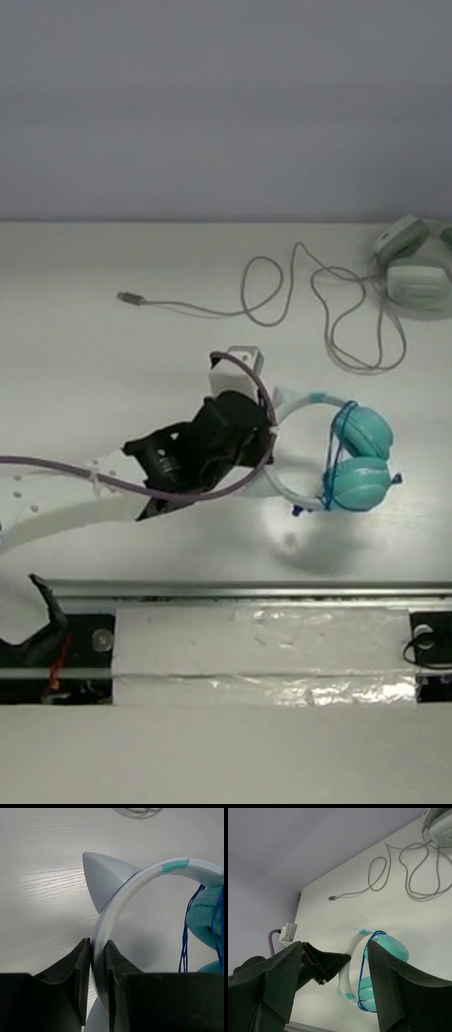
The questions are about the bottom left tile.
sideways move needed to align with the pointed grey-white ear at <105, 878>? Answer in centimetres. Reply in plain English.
Best guess: 0.7cm right.

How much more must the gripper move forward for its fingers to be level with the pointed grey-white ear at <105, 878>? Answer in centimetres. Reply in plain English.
Roughly 2.4cm ahead of the tips.

